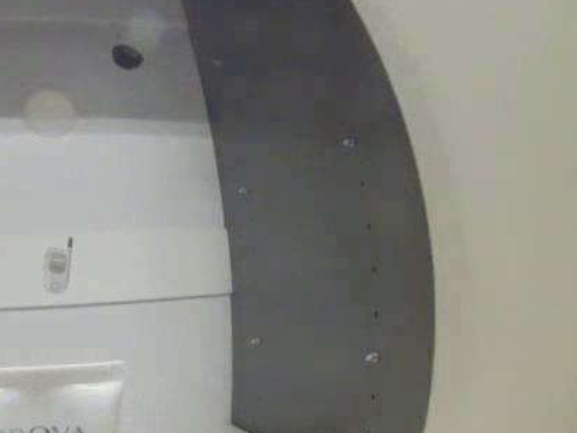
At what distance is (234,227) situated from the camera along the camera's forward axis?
0.592ft

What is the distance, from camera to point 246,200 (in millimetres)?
174

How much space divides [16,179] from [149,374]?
3.81 inches

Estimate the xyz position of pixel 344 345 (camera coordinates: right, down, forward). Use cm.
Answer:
(1.9, 4.0, 12.9)

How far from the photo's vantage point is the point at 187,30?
204 millimetres

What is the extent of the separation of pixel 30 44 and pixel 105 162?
70 millimetres

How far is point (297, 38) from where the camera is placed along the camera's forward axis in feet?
0.47

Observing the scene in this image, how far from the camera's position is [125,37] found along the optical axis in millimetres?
184

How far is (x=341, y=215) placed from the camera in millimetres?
133

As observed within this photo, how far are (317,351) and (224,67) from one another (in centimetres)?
12.8

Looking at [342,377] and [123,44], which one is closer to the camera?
[342,377]

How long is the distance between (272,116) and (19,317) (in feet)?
0.39

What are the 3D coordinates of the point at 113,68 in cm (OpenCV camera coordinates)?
(-6.9, -7.4, 17.7)

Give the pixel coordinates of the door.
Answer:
(552, 204)

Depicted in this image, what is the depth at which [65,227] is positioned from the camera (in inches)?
5.75

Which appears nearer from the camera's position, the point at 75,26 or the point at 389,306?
the point at 389,306

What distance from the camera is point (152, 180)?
17.2 cm
